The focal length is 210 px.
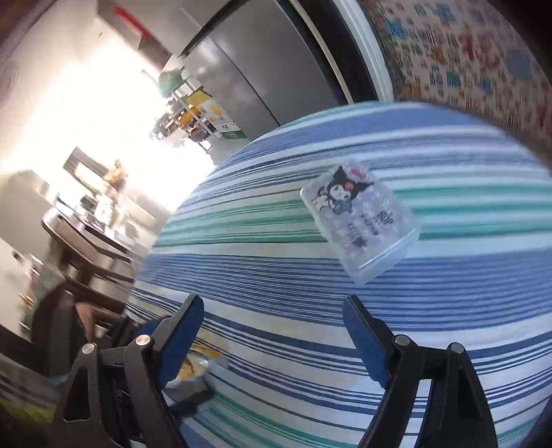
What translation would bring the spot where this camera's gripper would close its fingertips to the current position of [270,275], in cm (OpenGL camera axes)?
(-0.3, 0.1, -6.4)

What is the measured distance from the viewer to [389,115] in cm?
21.2

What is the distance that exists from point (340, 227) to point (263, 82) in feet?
2.863

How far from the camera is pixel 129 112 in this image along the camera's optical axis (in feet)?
7.306

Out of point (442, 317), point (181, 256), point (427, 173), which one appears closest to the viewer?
point (442, 317)

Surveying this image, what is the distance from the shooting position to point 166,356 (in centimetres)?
6.4

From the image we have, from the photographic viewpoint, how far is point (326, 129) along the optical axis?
25.9 centimetres

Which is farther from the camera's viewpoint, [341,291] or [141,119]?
[141,119]

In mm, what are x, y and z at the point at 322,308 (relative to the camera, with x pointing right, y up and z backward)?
(38, -55, -153)

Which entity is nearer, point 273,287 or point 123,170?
point 273,287

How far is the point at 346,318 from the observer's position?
4.06 inches

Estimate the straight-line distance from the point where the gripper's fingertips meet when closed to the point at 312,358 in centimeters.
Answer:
6.0

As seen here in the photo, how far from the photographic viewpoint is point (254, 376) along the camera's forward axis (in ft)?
0.488

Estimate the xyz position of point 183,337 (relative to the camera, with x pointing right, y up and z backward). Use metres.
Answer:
(-0.040, -0.045, -0.082)

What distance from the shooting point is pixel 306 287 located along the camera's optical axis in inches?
6.66

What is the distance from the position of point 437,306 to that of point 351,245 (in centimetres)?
8.0

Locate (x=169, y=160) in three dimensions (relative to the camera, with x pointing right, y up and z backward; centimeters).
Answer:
(-115.7, 86.7, -207.9)

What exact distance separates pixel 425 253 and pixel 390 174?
3.40 inches

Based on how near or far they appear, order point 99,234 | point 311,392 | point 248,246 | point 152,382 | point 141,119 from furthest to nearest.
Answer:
point 141,119, point 99,234, point 248,246, point 311,392, point 152,382

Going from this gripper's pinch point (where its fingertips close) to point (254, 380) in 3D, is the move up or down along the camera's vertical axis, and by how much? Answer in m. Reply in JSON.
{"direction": "down", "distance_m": 0.083}

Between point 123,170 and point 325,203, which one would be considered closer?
point 325,203

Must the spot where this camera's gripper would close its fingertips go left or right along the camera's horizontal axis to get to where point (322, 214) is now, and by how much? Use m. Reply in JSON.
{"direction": "right", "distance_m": 0.031}

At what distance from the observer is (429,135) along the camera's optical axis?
0.167m

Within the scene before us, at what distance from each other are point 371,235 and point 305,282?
7.4 cm

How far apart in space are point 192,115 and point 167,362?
1.991 metres

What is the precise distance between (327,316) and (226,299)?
10.5 centimetres

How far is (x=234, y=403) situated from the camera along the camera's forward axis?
142mm
